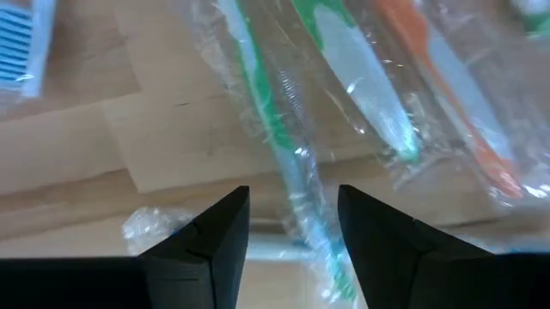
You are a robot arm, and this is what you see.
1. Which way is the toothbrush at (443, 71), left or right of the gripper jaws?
Right
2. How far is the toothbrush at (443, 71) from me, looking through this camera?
0.101 m
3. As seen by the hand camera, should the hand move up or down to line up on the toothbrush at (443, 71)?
Up
